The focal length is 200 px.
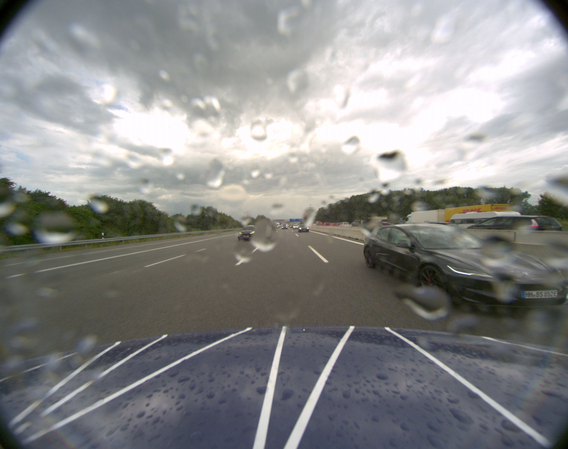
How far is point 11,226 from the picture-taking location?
19857 millimetres

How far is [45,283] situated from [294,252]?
980 centimetres

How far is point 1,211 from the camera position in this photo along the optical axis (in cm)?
2026

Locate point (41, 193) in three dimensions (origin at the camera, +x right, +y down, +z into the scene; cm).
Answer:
(-3116, -426, 2554)

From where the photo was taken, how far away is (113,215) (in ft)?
115

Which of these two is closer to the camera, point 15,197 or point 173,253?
point 173,253

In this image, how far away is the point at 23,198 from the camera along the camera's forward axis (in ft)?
82.5

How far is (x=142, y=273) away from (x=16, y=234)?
86.3ft

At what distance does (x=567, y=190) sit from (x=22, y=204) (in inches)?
3569

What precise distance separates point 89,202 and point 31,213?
2447cm

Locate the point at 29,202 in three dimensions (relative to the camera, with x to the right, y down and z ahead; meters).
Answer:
(-30.59, -2.91, 23.83)

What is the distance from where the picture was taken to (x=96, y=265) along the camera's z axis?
31.1 ft

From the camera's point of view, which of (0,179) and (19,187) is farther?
(19,187)

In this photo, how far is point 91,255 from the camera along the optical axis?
1353cm

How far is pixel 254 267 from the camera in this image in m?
7.91

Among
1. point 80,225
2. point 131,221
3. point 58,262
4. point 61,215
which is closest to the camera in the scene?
point 58,262

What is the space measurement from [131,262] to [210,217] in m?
60.2

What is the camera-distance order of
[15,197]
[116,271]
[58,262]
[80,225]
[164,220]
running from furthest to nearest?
[164,220] → [80,225] → [15,197] → [58,262] → [116,271]

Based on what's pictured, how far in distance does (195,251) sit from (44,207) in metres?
25.9

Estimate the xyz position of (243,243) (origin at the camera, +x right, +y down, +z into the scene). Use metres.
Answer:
(-3.77, 1.54, 17.90)

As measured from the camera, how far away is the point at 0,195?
20105 mm

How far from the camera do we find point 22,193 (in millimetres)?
24939
